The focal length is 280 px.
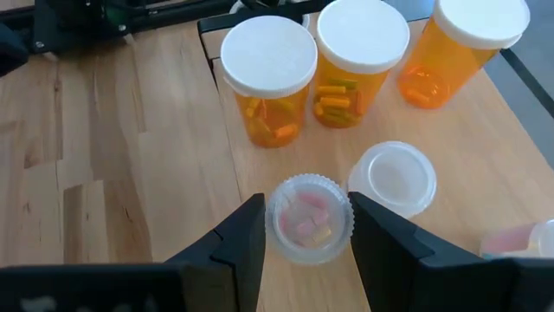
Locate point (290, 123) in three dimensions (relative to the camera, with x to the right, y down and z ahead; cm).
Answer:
(0.5, -1.9, 16.5)

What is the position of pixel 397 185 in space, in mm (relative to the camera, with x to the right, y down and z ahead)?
(48, 12, 116)

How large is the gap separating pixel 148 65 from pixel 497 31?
1.287ft

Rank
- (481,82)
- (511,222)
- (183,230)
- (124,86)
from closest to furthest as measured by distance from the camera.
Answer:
(511,222) < (481,82) < (183,230) < (124,86)

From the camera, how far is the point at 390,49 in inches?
5.08

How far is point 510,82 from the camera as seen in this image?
145.0 centimetres

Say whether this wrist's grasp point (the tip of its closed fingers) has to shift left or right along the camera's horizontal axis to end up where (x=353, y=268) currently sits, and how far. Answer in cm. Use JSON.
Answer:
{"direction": "right", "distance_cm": 2.9}

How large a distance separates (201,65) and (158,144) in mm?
128

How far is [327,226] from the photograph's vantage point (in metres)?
0.097

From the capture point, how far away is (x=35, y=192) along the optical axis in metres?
0.315

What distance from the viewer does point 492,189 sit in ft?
0.561

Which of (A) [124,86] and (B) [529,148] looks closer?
(B) [529,148]

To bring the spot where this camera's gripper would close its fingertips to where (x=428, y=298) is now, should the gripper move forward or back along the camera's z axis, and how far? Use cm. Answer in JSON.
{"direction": "back", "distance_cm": 5.3}

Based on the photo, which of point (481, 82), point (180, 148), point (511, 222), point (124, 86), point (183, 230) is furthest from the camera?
point (124, 86)

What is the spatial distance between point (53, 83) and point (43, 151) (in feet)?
0.335

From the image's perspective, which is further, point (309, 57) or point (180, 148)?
point (180, 148)

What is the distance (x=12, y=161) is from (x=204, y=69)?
0.254 metres

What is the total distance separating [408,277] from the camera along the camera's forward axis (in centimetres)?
6.3

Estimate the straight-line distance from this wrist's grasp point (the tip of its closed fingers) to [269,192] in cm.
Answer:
6.3

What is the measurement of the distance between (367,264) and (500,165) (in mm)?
149

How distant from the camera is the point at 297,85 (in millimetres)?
124

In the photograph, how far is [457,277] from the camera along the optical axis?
48 millimetres

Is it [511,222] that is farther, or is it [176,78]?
[176,78]

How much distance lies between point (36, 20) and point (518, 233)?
0.569 metres

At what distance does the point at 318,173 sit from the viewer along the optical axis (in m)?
0.174

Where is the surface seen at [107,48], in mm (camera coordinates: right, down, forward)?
(-252, -154, 401)

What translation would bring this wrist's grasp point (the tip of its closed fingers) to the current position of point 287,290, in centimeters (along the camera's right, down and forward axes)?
(-0.8, 5.3, 3.9)
